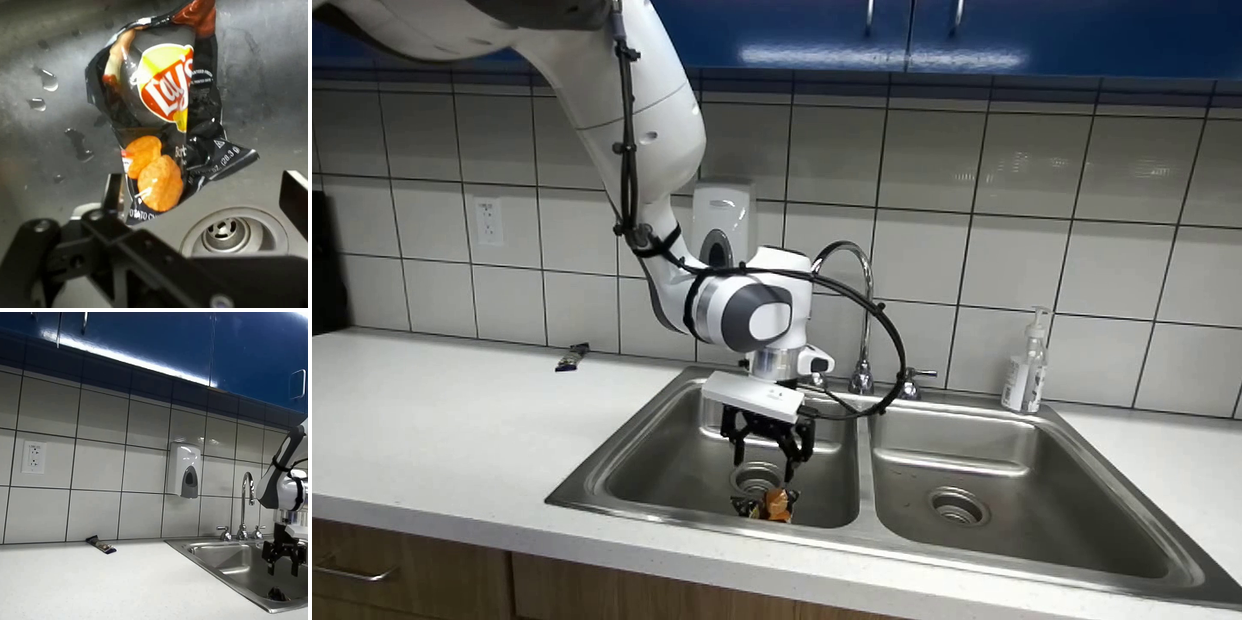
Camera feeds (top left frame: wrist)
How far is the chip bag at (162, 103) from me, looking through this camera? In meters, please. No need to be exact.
Roughly 0.22 m.
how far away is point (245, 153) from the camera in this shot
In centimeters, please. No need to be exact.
Around 25 cm.
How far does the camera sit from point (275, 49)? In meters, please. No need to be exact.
Around 0.25 m.
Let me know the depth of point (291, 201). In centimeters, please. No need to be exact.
It's roughly 15 cm from the lens.
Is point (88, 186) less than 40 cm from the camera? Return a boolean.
true
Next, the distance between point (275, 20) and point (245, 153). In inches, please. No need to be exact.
It's about 4 in.
